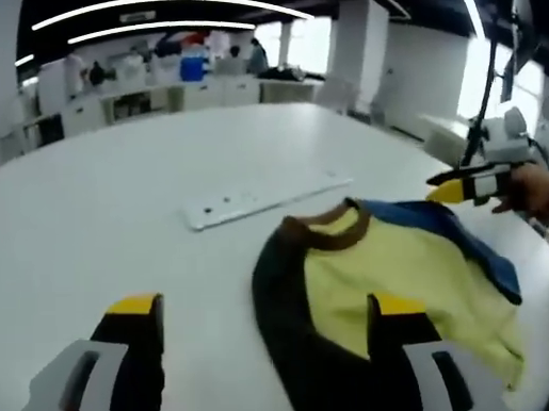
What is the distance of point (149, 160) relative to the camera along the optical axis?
388 millimetres

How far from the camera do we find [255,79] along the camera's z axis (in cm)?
209.1

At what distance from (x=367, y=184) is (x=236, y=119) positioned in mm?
450

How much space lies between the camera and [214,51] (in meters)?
4.558

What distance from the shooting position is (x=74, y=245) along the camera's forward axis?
0.195m

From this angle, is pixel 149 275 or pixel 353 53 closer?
pixel 149 275

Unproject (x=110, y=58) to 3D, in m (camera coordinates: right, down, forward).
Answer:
(-4.090, -3.729, 3.643)

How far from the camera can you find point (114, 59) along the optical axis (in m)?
3.725

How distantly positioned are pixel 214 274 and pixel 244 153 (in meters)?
0.289

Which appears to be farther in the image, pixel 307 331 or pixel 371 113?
pixel 371 113

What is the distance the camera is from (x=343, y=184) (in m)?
0.375

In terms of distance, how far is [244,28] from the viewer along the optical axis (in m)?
4.793

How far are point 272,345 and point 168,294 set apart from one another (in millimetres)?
102

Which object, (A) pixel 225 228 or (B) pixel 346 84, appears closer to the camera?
(A) pixel 225 228

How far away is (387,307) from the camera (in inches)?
3.50

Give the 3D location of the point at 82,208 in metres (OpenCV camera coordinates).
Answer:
(-0.288, 0.006, 0.250)

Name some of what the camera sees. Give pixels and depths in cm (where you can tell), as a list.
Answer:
- shirt (393, 281): 20.6 cm
- big white table (42, 239)
- flat white strip (260, 198): 31.6 cm

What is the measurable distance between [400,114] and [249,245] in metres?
4.776
